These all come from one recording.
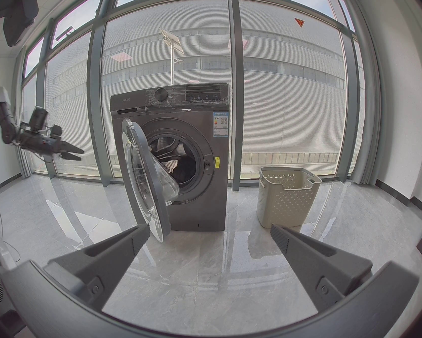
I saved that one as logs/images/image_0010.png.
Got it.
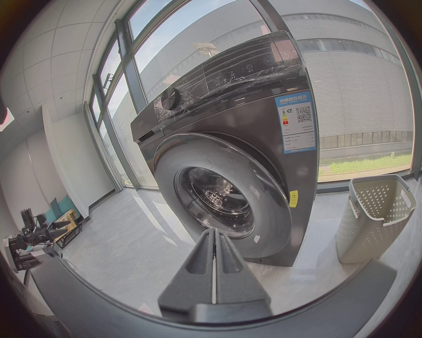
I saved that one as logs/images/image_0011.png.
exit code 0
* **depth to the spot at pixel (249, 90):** 17.6 centimetres.
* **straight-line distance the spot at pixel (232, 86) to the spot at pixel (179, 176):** 30.8 centimetres.
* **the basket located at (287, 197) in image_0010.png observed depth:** 69.2 centimetres.
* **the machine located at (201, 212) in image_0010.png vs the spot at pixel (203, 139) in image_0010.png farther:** The machine located at (201, 212) in image_0010.png.
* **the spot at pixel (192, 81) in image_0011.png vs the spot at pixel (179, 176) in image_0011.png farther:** The spot at pixel (179, 176) in image_0011.png.
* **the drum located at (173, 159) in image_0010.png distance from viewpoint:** 65.7 centimetres.
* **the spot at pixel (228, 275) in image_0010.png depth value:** 53.2 centimetres.
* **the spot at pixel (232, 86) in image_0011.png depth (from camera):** 18.1 centimetres.
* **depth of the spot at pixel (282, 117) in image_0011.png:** 17.6 centimetres.
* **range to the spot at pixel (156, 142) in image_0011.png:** 36.2 centimetres.
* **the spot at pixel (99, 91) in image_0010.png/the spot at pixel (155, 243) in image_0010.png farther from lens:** The spot at pixel (99, 91) in image_0010.png.
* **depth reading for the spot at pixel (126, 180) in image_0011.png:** 267.0 centimetres.
